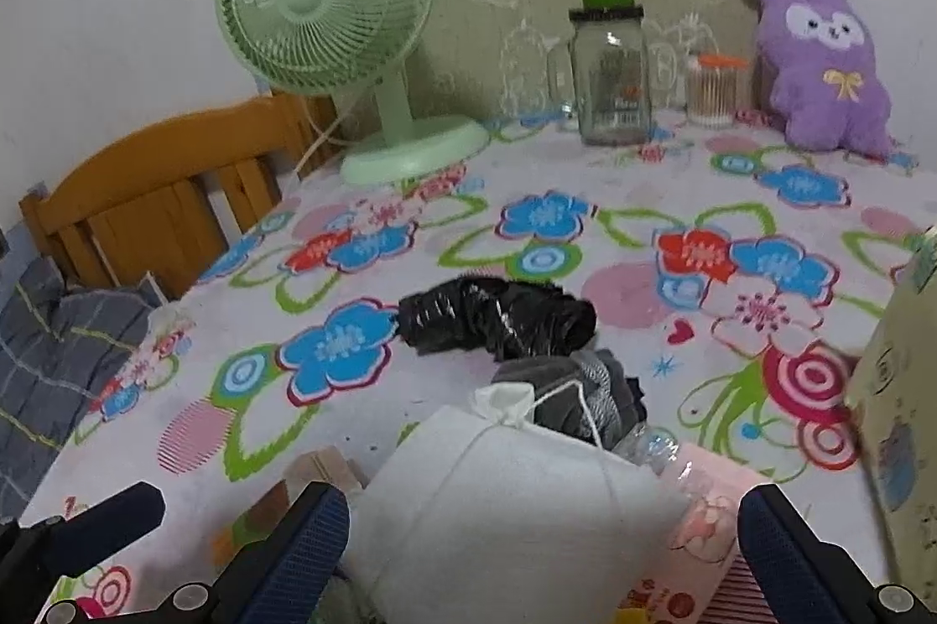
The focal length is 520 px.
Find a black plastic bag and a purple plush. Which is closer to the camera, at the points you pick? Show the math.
Black plastic bag: pixel (516, 319), depth ~ 23.9 cm
Purple plush: pixel (829, 96), depth ~ 40.2 cm
Depths: 23.9 < 40.2
Closer: black plastic bag
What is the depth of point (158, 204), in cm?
70.6
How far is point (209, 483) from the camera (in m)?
0.220
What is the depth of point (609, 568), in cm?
10.4
